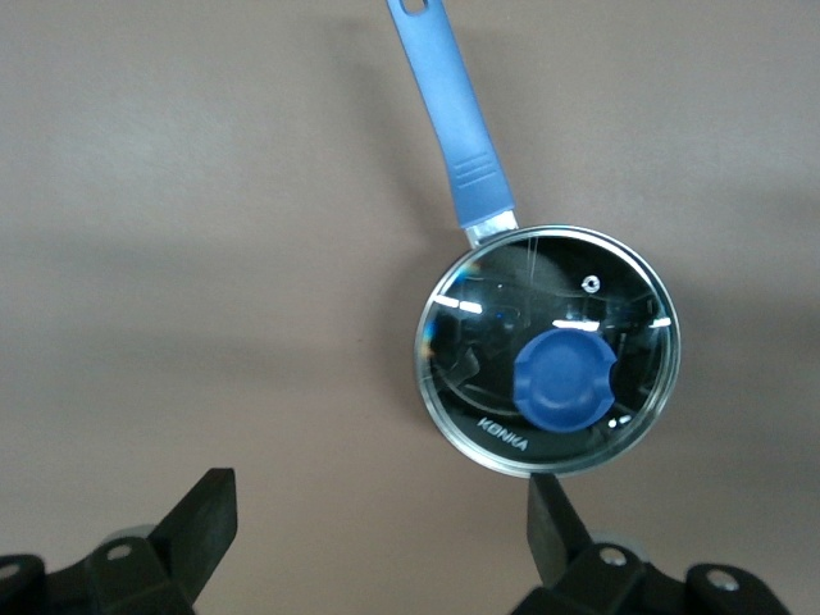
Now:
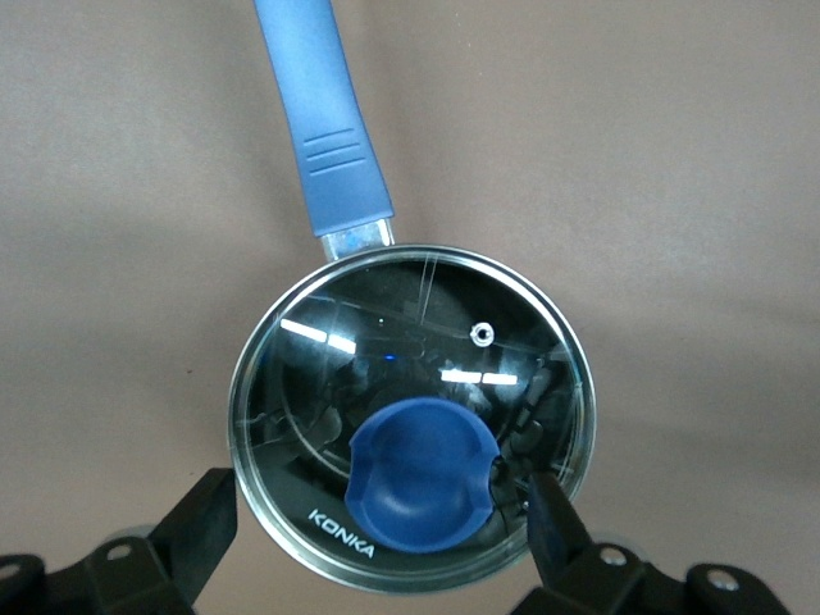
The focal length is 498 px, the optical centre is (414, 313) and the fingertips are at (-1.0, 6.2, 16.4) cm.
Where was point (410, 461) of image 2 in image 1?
[554, 372]
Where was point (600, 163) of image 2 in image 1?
[662, 142]
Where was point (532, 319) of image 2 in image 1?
[624, 270]
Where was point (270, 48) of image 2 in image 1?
[428, 106]
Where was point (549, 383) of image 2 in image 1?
[641, 318]
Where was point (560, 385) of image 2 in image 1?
[650, 319]
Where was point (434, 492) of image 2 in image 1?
[573, 390]
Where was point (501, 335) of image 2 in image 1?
[603, 283]
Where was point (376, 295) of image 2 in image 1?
[494, 266]
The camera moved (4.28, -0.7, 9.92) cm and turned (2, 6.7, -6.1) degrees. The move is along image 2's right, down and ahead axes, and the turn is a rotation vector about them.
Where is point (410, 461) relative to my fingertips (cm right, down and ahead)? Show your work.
Same point in image 1: (554, 372)
Lens distortion: small
Corrected for the turn = (554, 372) rotated by (-2, -6.7, 6.1) degrees = (486, 399)
Shift in x = 486 - 410 = 76 px
Pixels from centre = 486 - 414 = 72 px
Depth = (focal length * move right - pixels from centre * move ahead) / shift = (498 * 4.28 - 72 * 9.92) / 76 = (2131.44 - 714.24) / 76 = 1417.2 / 76 = 18.6 cm
Right of the camera = (x - centre x) * depth / focal length = (410 - 414) * 18.6 / 498 = -0.1 cm
Down from the camera = (y - centre y) * depth / focal length = (461 - 313) * 18.6 / 498 = 5.5 cm
From the fingertips = (right, down, depth) - fingertips = (-0.1, 5.5, 18.6) - (-1.0, 6.2, 16.4) = (0.9, -0.7, 2.2) cm
Between the fingers? no
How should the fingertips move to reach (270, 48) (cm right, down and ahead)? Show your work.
Same point in image 1: (428, 106)
Lens distortion: small
Corrected for the turn = (428, 106) rotated by (-2, -6.7, 6.1) degrees = (391, 125)
Shift in x = 391 - 270 = 121 px
Pixels from centre = 391 - 414 = -23 px
Depth = (focal length * move right - pixels from centre * move ahead) / shift = (498 * 4.28 - (-23) * 9.92) / 121 = (2131.44 - (-228.16)) / 121 = 2359.6 / 121 = 19.5 cm
Right of the camera = (x - centre x) * depth / focal length = (270 - 414) * 19.5 / 498 = -5.6 cm
Down from the camera = (y - centre y) * depth / focal length = (48 - 313) * 19.5 / 498 = -10.4 cm
From the fingertips = (right, down, depth) - fingertips = (-5.6, -10.4, 19.5) - (-1.0, 6.2, 16.4) = (-4.6, -16.6, 3.1) cm
Between the fingers? no
